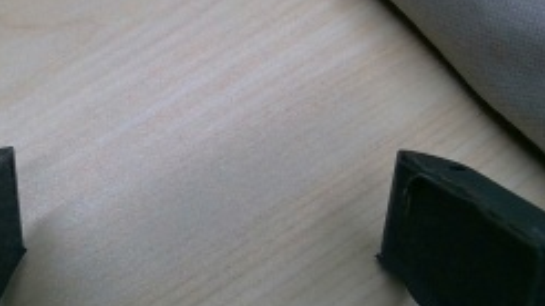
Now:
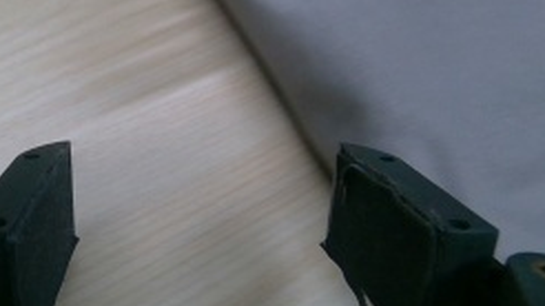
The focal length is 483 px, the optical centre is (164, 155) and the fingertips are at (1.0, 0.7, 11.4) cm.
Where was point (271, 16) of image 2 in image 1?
out of view
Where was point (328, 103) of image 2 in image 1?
[513, 54]
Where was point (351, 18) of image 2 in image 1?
out of view
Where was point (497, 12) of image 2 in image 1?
out of view
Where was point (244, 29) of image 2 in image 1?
out of view
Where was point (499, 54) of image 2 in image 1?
out of view
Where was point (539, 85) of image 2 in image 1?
out of view
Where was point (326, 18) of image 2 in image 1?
out of view
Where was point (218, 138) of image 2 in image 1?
[377, 110]
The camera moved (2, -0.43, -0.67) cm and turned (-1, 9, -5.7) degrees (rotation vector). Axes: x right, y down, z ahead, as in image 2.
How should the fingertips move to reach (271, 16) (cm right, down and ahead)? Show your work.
Same point in image 1: out of view, so can't triangulate
Depth by eye ≈ 13.2 cm
Right of the camera = (x − centre x) × depth / focal length = (271 − 164) × 13.2 / 483 = 2.9 cm
Down from the camera = (y − centre y) × depth / focal length = (16 − 155) × 13.2 / 483 = -3.8 cm
From the fingertips = (right, down, depth) − fingertips = (2.9, -3.8, 13.2) − (1.0, 0.7, 11.4) = (1.9, -4.5, 1.8) cm
Is that point where the fingertips would close? no
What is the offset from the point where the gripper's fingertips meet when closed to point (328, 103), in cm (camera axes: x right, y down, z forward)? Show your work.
Same point in image 1: (513, 54)
Lens distortion: small
Corrected for the turn = (513, 54) rotated by (1, -9, 5.7) degrees = (417, 83)
Shift in x = 417 − 328 = 89 px
Pixels from centre = 417 − 164 = 253 px
Depth = (focal length × move right − pixels from centre × move ahead) / shift = (483 × 2 − 253 × (-0.67)) / 89 = (966 − (-169.51)) / 89 = 1135.51 / 89 = 12.8 cm
Right of the camera = (x − centre x) × depth / focal length = (328 − 164) × 12.8 / 483 = 4.3 cm
Down from the camera = (y − centre y) × depth / focal length = (103 − 155) × 12.8 / 483 = -1.4 cm
From the fingertips = (right, down, depth) − fingertips = (4.3, -1.4, 12.8) − (1.0, 0.7, 11.4) = (3.3, -2.1, 1.4) cm
Is that point where the fingertips would close? no
